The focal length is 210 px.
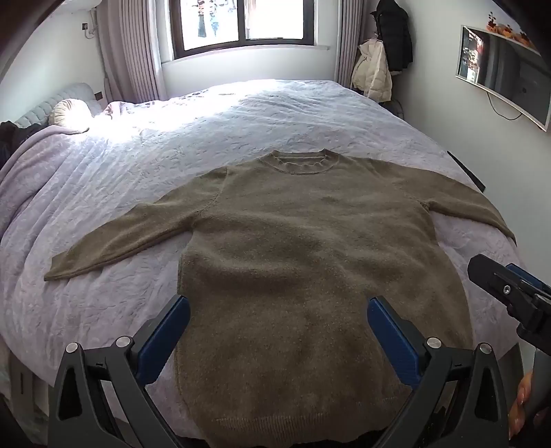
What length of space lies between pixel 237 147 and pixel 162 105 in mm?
1075

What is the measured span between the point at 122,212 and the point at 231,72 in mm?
1814

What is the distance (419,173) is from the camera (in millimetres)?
395

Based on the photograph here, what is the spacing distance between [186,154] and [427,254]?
1.977 feet

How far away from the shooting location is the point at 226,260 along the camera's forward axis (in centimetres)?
27.8

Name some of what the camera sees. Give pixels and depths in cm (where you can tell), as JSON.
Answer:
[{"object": "bed", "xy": [241, 114], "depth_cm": 72.5}, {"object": "screen", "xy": [506, 71]}, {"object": "olive-brown knitted sweater", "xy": [303, 248], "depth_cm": 27.9}, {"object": "round cushion", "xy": [71, 110]}]

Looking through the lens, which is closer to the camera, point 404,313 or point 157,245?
point 404,313

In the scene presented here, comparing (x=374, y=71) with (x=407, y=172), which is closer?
(x=407, y=172)

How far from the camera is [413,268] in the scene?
24.8 cm

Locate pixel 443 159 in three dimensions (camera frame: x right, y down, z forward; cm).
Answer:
(46.4, -21.0, 43.2)

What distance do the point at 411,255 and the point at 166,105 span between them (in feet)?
4.946

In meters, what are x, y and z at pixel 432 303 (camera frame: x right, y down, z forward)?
(0.202, 0.089, 0.213)

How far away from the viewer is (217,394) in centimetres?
17.0

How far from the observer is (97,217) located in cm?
38.3

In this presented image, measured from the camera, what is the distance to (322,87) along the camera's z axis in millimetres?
1081

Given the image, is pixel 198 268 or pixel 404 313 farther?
pixel 198 268

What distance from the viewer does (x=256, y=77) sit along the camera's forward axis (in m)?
1.557

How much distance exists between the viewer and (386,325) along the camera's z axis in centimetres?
8.5
